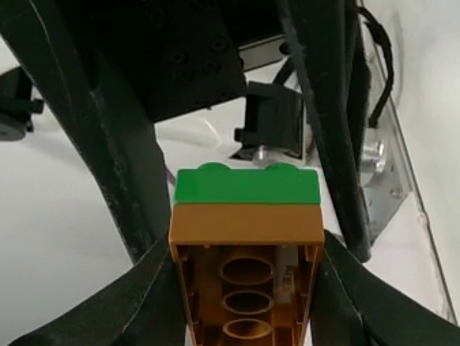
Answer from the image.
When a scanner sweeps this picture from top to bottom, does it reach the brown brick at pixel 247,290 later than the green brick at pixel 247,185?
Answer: yes
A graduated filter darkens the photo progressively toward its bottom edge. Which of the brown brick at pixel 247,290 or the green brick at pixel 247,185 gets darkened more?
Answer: the brown brick
